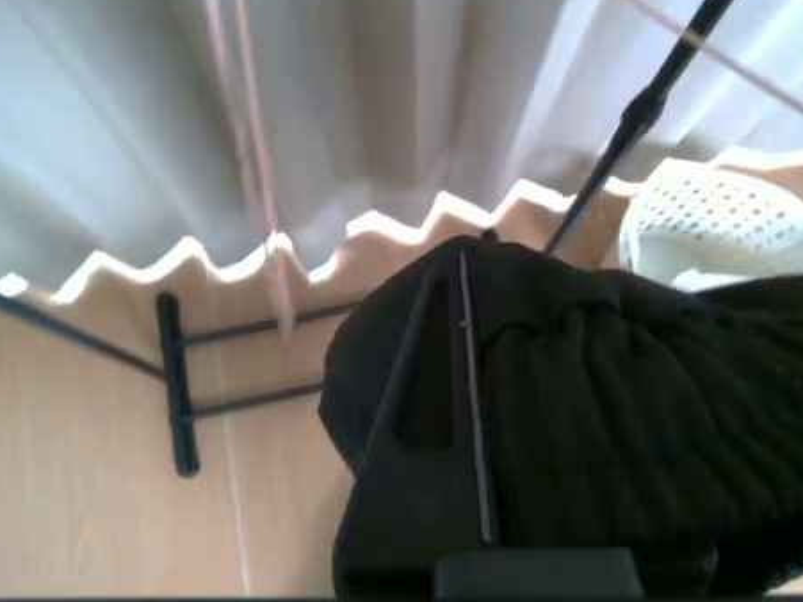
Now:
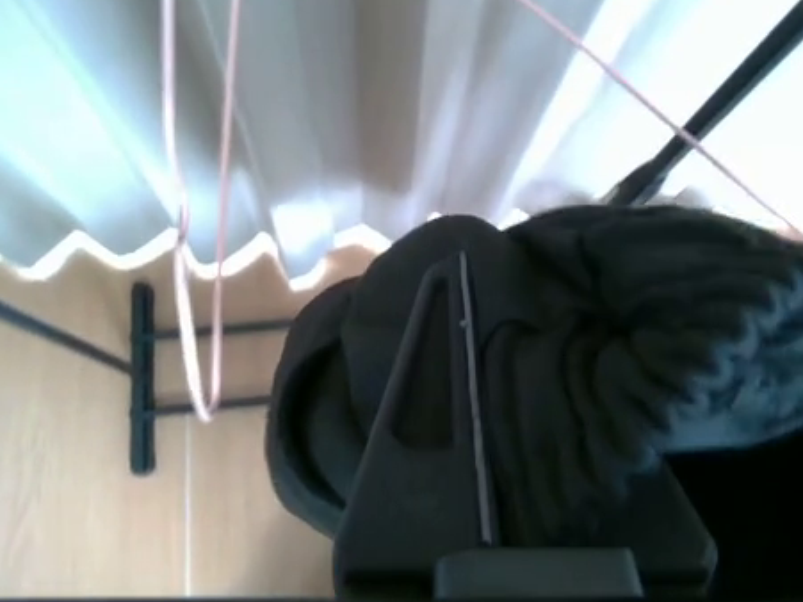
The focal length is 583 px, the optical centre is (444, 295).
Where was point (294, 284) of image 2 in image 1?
[313, 276]
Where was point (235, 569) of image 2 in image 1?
[289, 561]
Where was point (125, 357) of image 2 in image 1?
[158, 365]
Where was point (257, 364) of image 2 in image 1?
[285, 359]
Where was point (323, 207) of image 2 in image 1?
[333, 201]
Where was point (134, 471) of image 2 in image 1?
[180, 473]
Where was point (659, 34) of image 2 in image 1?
out of view
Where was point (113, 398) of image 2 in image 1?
[151, 405]
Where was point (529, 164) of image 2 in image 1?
[527, 135]
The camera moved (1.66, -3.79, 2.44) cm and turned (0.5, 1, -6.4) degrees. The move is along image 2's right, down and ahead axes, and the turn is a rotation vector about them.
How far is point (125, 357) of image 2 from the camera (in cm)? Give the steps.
In image 1: (158, 365)
Lens distortion: small
With the camera's turn undone = (158, 365) rotated by (-0.5, -1, 6.4) degrees = (139, 338)
Shift in y = 338 - 357 = -19 px
Pixels from centre = 338 - 295 = 43 px
Depth = (focal length × move down - pixels from centre × move ahead) / shift = (583 × (-3.79) - 43 × 2.44) / (-19) = (-2209.57 - 104.92) / (-19) = -2314.49 / (-19) = 121.8 cm
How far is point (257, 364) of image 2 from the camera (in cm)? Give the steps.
In image 1: (285, 359)
Lens distortion: small
With the camera's turn undone = (285, 359) rotated by (-0.5, -1, 6.4) degrees = (267, 346)
Shift in y = 346 - 364 = -18 px
Pixels from centre = 346 - 295 = 51 px
Depth = (focal length × move down - pixels from centre × move ahead) / shift = (583 × (-3.79) - 51 × 2.44) / (-18) = (-2209.57 - 124.44) / (-18) = -2334.01 / (-18) = 129.7 cm
